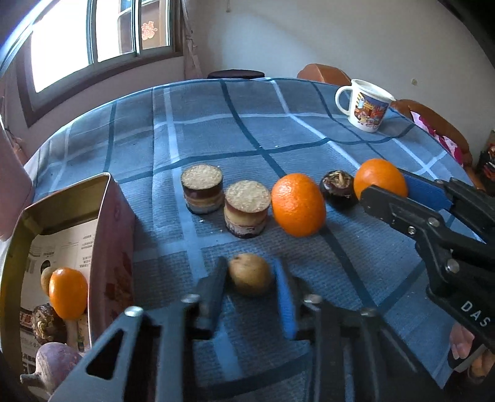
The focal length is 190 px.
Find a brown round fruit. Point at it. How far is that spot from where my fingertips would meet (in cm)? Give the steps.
Where the fingertips would meet: at (248, 262), depth ≈ 13.1 cm
Brown round fruit: at (251, 275), depth ≈ 10.2 cm
Forward = object depth - fingertip depth = 10.2 - 13.1 = -2.9 cm
Right of the fingertips ≈ 0.2 cm
Down from the fingertips ≈ 0.0 cm
Total distance = sqrt(forward^2 + right^2 + down^2) = sqrt((-2.9)^2 + 0.2^2 + 0.0^2) = 2.9 cm
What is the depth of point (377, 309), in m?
0.105
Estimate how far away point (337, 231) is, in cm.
15.1
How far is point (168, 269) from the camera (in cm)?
12.2
